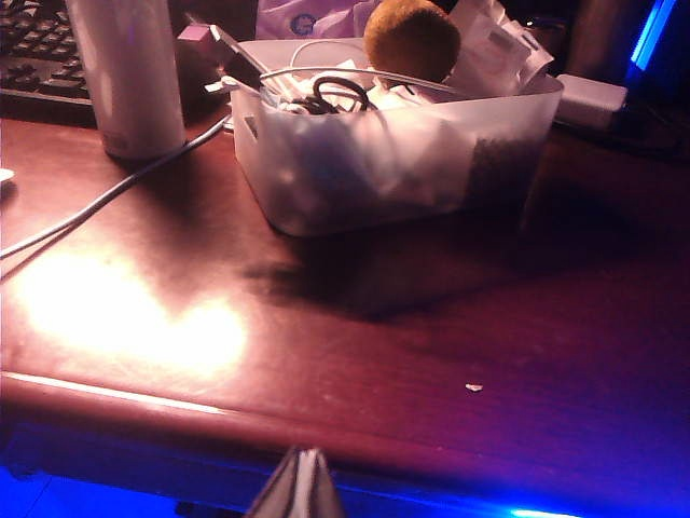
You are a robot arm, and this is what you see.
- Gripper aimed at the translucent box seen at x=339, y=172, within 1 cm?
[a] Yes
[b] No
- [b]
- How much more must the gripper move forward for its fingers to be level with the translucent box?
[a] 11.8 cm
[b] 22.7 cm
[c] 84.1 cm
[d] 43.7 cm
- [b]
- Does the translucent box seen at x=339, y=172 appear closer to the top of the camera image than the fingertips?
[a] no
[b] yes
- [b]
